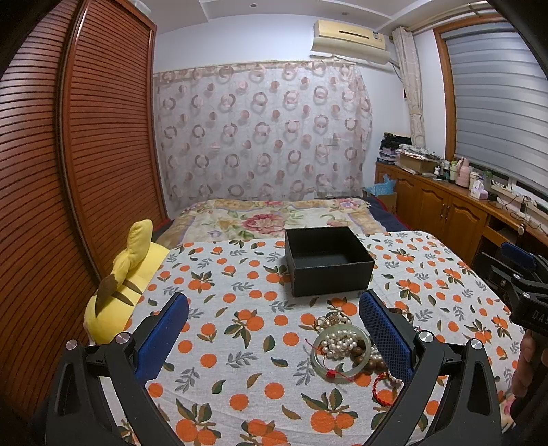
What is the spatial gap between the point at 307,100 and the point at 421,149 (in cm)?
123.9

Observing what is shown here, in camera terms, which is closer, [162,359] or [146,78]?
[162,359]

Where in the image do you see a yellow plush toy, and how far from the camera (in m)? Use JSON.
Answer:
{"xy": [116, 292], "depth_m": 0.421}

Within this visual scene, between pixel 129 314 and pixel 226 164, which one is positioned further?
pixel 226 164

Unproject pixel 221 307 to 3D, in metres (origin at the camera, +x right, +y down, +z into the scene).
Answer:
(-0.080, 0.112, 0.301)

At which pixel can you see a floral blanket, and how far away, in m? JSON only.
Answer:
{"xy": [274, 216], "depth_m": 1.347}

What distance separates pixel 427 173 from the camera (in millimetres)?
1445

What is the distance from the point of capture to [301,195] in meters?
2.286

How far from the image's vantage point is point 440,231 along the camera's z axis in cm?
127.5

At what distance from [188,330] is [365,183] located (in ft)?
8.059

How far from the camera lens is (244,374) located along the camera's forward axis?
0.660 feet

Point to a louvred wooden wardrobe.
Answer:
[69,154]

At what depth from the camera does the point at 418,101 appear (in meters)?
1.495

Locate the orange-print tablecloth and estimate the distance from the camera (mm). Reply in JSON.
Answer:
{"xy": [240, 343], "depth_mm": 242}

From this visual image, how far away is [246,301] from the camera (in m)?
0.313

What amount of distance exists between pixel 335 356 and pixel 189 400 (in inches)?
7.00

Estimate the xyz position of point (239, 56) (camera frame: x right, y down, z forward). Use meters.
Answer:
(-0.351, -1.821, 1.583)

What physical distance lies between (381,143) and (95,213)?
262.0cm

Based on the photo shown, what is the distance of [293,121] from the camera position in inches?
76.22

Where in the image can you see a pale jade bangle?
[360,367]

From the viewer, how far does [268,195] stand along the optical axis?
2.256 metres

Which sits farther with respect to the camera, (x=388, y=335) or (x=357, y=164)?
(x=357, y=164)
